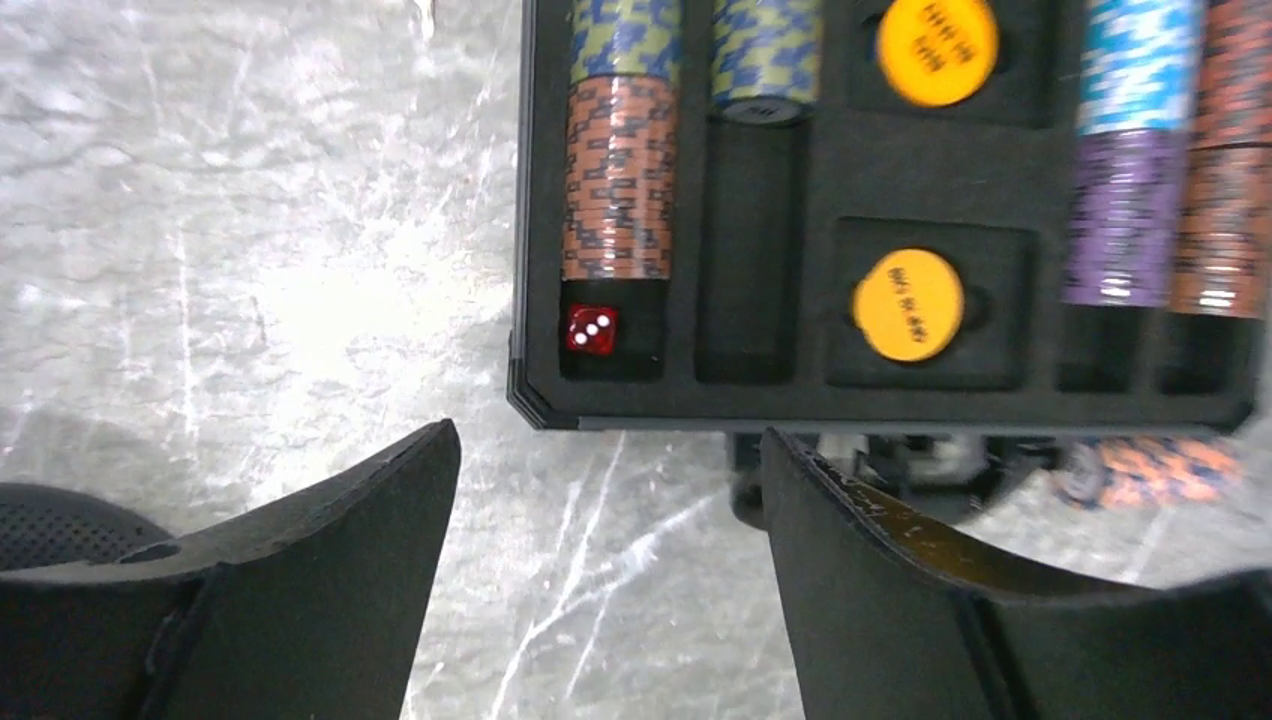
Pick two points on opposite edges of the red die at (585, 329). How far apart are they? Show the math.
Physical span ~ 1.8 cm
Endpoints: (567, 328), (615, 332)
Span in pixels = sqrt((615 - 567)**2 + (332 - 328)**2) = 48 px
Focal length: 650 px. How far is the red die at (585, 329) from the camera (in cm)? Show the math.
Distance from the camera = focal length * physical span / span in pixels = 650 * 1.8 / 48 = 24.4 cm
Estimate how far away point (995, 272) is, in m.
0.274
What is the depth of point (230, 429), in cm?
27.4
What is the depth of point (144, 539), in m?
0.269
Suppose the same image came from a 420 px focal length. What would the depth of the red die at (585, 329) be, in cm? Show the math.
Distance from the camera = focal length * physical span / span in pixels = 420 * 1.8 / 48 = 15.8 cm
